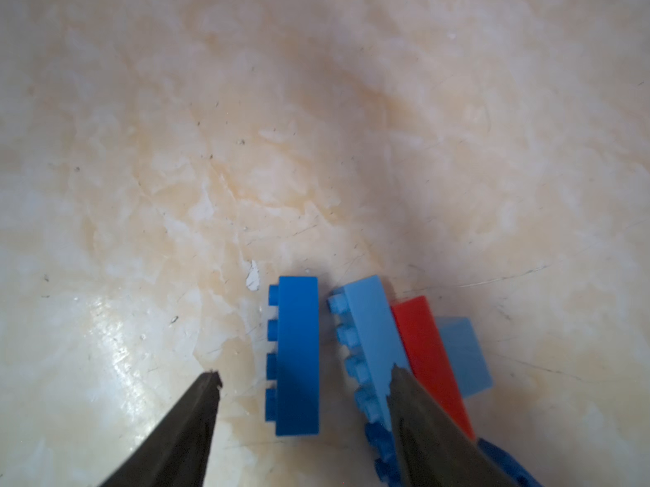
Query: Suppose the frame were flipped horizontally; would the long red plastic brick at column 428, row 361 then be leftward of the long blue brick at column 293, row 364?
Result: yes
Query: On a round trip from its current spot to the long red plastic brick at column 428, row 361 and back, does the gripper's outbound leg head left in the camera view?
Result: no
